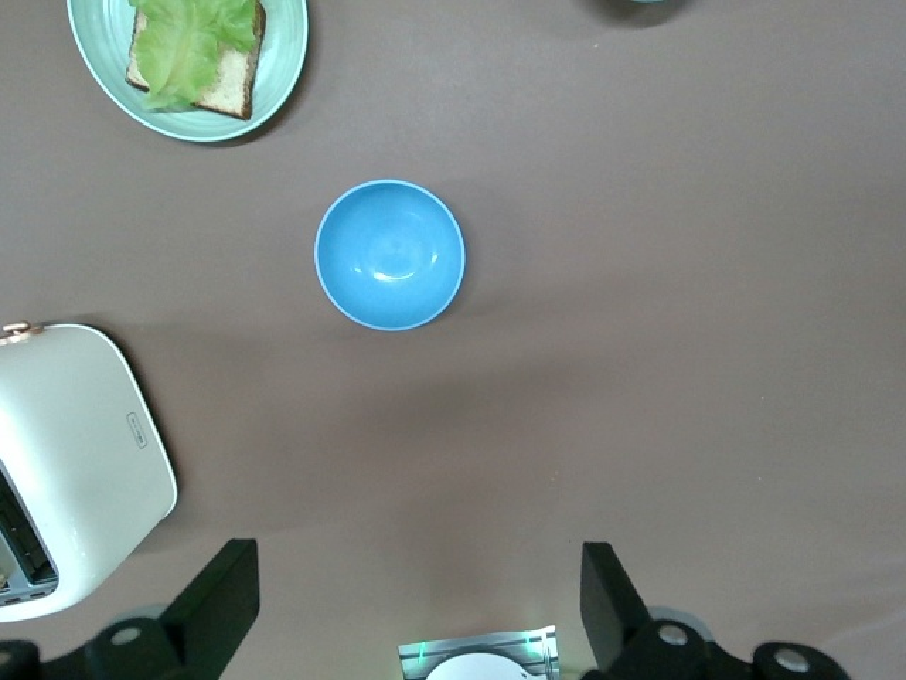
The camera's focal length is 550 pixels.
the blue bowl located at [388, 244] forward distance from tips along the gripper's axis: 37 centimetres.
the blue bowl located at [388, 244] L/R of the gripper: Left.
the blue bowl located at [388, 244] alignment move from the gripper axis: Left by 6 centimetres, up by 13 centimetres.
